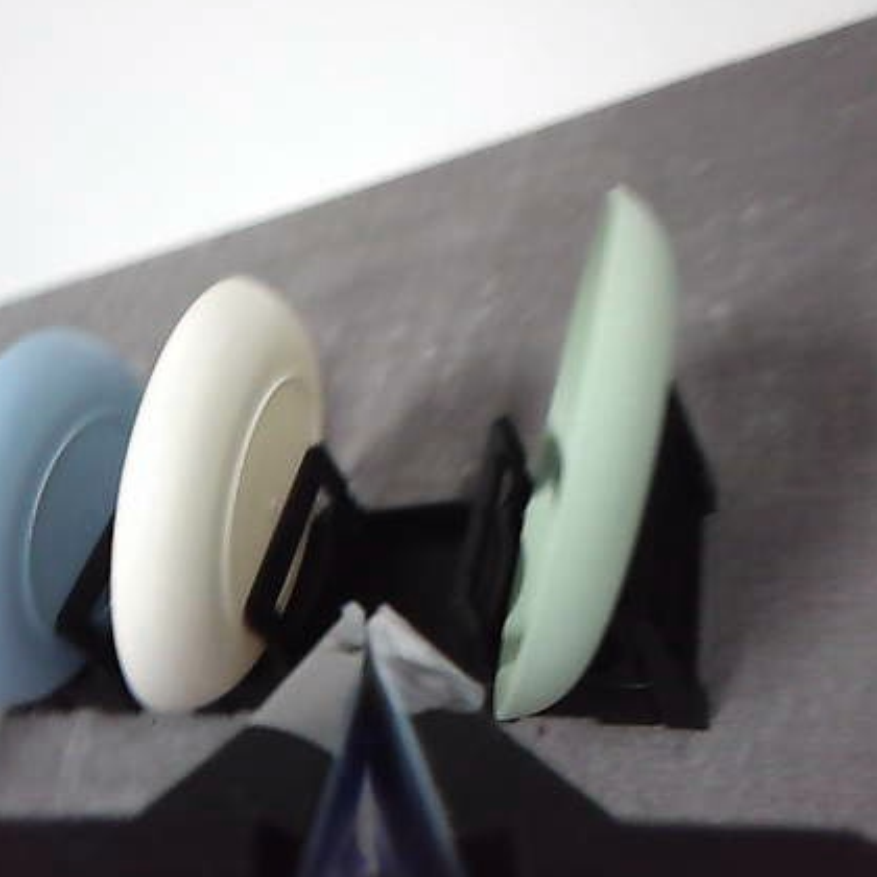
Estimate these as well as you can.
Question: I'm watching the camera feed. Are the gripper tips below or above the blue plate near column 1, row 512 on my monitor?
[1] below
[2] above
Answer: 1

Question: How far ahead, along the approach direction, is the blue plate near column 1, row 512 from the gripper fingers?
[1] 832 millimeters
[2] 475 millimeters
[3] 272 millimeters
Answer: 3

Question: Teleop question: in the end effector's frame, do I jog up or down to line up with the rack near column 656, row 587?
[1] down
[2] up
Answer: 1

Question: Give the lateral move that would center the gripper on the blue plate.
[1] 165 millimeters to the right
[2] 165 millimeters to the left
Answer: 2

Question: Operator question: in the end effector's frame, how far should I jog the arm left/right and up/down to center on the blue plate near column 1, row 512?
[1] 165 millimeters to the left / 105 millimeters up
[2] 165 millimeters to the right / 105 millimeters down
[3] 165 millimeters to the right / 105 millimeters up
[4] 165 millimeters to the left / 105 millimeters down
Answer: 4

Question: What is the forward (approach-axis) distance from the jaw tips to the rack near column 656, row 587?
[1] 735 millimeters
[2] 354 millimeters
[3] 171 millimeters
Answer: 3

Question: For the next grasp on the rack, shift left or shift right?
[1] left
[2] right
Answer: 2

